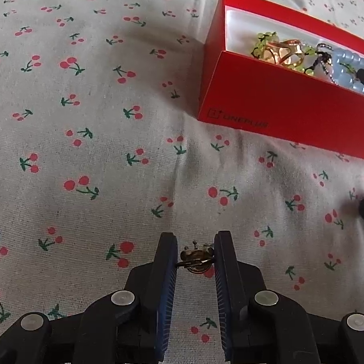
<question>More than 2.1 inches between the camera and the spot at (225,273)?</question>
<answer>yes</answer>
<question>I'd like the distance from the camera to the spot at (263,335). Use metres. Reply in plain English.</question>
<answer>From where the picture was taken, the spot at (263,335) is about 0.069 metres away.</answer>
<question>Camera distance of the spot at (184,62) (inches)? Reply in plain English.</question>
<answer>From the viewpoint of this photo, the spot at (184,62) is 8.4 inches away.</answer>
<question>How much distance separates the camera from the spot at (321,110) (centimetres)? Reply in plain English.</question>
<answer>From the lens, the spot at (321,110) is about 17.3 centimetres away.</answer>
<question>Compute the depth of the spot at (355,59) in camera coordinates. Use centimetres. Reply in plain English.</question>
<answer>Seen from the camera, the spot at (355,59) lies at a depth of 20.6 centimetres.</answer>
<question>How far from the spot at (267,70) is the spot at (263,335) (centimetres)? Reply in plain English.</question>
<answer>The spot at (263,335) and the spot at (267,70) are 13.6 centimetres apart.</answer>
